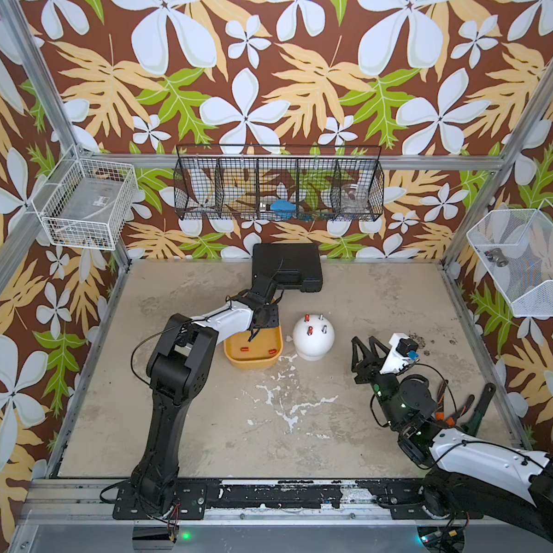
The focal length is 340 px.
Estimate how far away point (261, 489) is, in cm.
77.7
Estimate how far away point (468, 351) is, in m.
1.00
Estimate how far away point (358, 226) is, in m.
1.16
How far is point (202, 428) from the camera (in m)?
0.87
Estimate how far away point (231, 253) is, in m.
1.25
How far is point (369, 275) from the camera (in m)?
1.19
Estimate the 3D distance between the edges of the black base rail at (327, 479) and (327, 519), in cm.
7.9
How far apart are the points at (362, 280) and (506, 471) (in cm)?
75.7
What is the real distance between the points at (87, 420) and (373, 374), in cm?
72.5
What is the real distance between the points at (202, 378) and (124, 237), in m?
0.78
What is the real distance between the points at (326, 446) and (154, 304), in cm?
67.8
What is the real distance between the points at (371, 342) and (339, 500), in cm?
36.5
